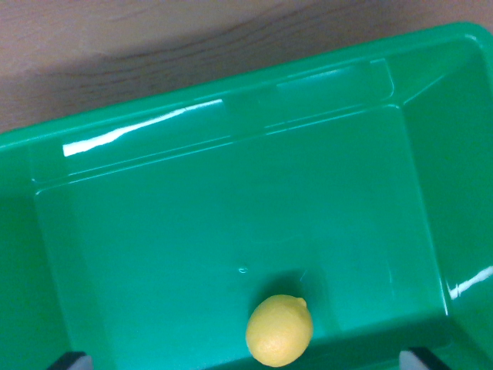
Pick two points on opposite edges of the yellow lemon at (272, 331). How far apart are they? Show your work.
True size ≈ 5.6 cm
Endpoints: (246, 331), (313, 331)
Size in pixels = 313 - 246 = 67 px
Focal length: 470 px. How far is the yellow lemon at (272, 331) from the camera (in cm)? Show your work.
Distance = focal length * true size / size in pixels = 470 * 5.6 / 67 = 39.3 cm
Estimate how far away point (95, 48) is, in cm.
43.2
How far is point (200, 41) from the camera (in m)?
0.43
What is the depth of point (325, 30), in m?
0.42
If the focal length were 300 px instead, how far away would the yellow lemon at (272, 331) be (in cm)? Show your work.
Distance = focal length * true size / size in pixels = 300 * 5.6 / 67 = 25.1 cm
